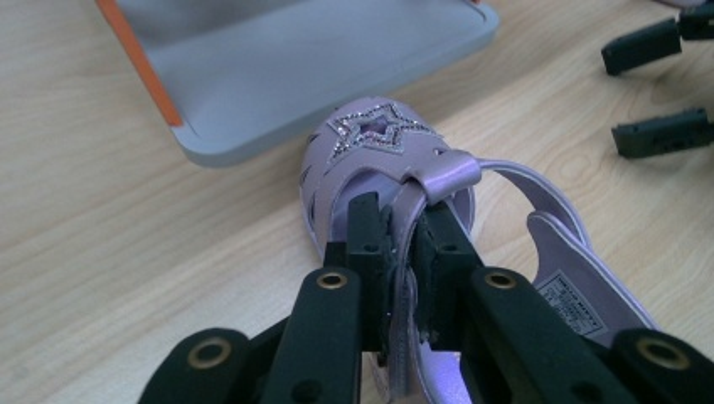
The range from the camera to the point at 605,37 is 28.3 cm.
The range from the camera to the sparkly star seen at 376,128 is 13.1 cm.
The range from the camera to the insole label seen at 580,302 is 9.9 cm.
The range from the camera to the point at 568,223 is 10.6 cm.
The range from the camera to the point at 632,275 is 17.9 cm.
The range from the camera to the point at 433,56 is 24.3 cm.
